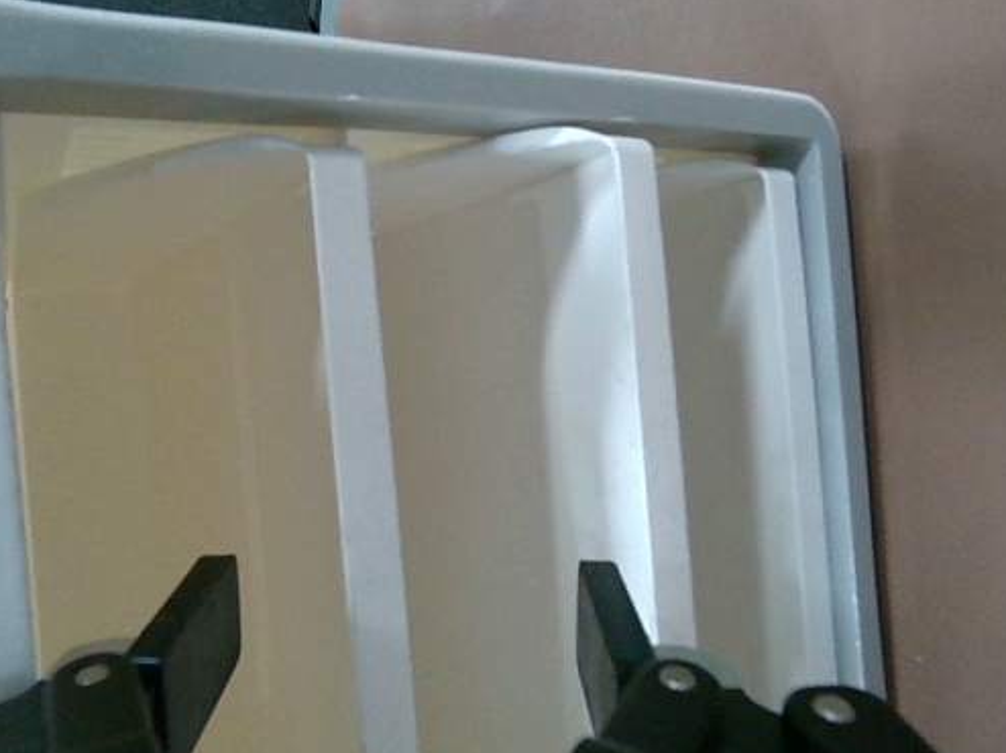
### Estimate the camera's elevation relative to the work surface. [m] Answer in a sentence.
The camera is 0.214 m above the work surface.

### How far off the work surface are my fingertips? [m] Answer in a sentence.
The tool tip's height over the work surface is 0.146 m.

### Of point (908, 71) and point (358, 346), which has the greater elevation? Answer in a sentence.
The one that's higher is point (358, 346).

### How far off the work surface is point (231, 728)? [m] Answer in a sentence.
Point (231, 728) is 0.167 m above the work surface.

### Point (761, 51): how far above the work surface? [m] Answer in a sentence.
Relative to the work surface, the height of point (761, 51) is 0.000 m.

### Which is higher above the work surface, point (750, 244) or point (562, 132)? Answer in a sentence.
Of point (750, 244) and point (562, 132), point (562, 132) is higher.

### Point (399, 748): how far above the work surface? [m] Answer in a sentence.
Relative to the work surface, the height of point (399, 748) is 0.155 m.

